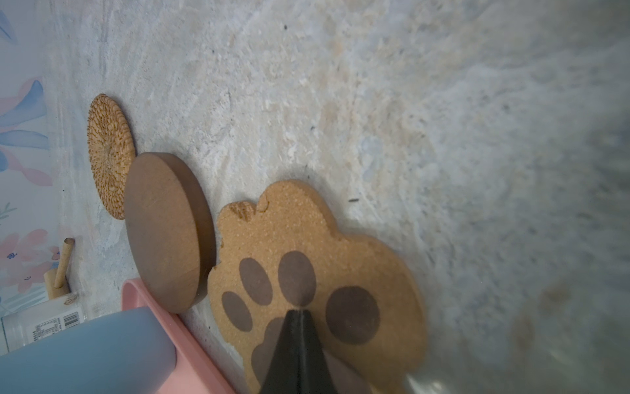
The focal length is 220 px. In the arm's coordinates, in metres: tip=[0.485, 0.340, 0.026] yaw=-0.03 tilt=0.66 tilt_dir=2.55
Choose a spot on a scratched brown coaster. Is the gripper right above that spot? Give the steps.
Scratched brown coaster: at (292, 264)
Spot straight below the gripper: (308, 309)
Offset right in the image ≈ -0.004 m
Offset up in the image ≈ 0.023 m
Image right, in the arm's axes = (cos(yaw), sin(yaw)) = (cos(-0.03), sin(-0.03)) = (1.000, -0.030)
Image up, in the arm's axes = (-sin(yaw), cos(yaw)) = (0.030, 1.000)
Move = offset right × image right + offset up × image up = -0.004 × (1.000, -0.030) + 0.023 × (0.030, 1.000) = (-0.003, 0.023) m
New position = tip + move = (0.485, 0.340) + (-0.003, 0.023) = (0.482, 0.363) m
Length of the move = √((-0.003)² + 0.023²) = 0.023 m
Lined up (within 0.02 m)? 0.023 ≥ 0.02, so no
